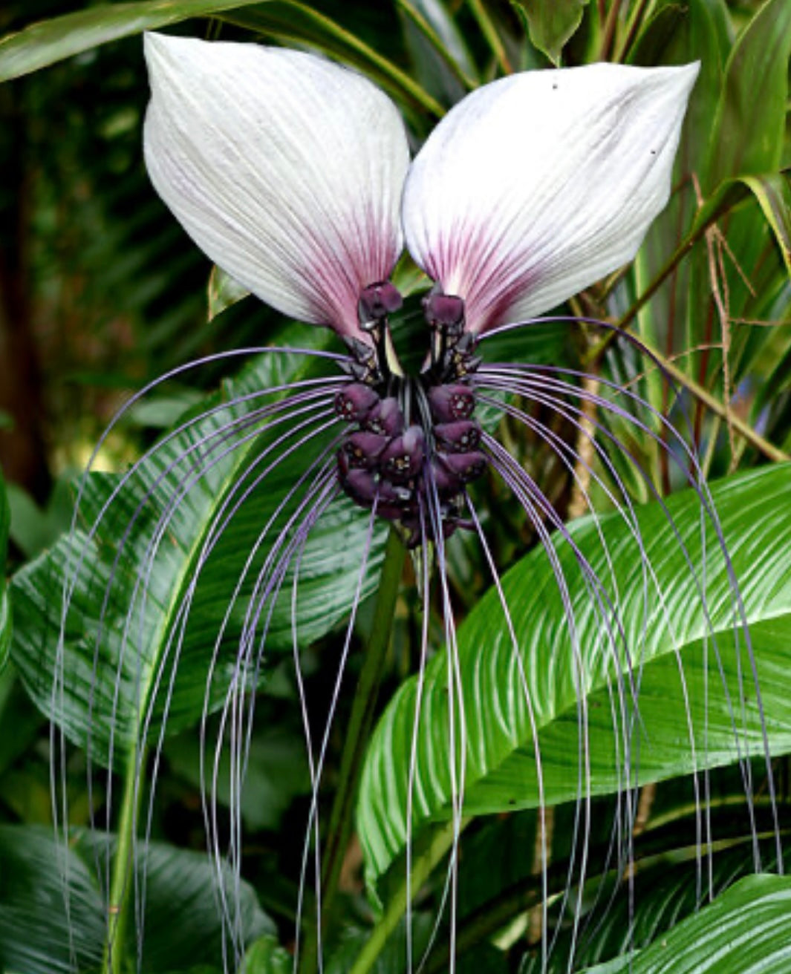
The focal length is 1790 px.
[request] How much is the width of the purple flower center?
[reply] 4.8 centimetres.
[request] How much length does the purple flower center have?
[reply] 9.6 centimetres.
[request] Give the true size of the pair of white bract along its longest axis.
[reply] 18.6 centimetres.
[request] What distance separates the broad ribbed leaf at <169, 580> from the pair of white bract at <363, 194>?
[reply] 26.4 centimetres.
